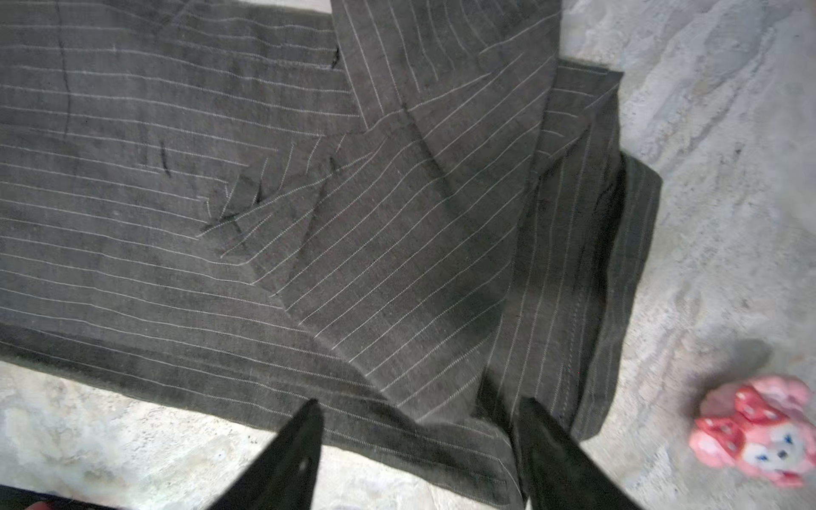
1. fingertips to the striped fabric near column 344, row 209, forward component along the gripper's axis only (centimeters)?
11.3 centimeters
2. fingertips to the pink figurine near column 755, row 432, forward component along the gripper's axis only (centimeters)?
3.7 centimeters
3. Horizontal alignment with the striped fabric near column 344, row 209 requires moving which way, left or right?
left
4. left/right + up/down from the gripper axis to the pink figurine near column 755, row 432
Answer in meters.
0.193 meters right, then 0.072 meters down
